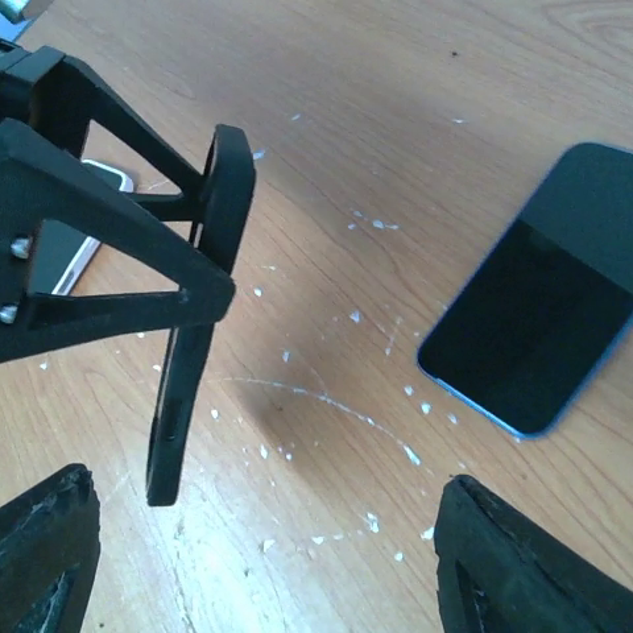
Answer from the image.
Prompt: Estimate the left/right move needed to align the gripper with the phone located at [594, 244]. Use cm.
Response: 15.4 cm right

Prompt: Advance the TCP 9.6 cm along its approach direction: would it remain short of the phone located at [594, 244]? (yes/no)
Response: yes

